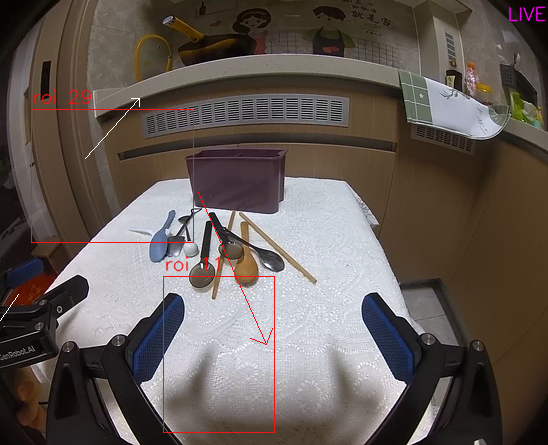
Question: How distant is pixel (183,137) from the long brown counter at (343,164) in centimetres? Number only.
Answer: 44.6

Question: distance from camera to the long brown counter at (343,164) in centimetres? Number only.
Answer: 52.1

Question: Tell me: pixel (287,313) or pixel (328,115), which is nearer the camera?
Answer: pixel (287,313)

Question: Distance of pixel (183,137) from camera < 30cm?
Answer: no

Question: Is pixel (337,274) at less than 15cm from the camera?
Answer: no

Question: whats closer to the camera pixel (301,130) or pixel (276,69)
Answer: pixel (276,69)

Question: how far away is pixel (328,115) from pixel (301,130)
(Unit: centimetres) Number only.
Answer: 8.2

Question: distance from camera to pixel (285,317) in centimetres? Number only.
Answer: 20.0

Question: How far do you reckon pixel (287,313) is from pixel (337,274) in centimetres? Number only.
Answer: 8.5

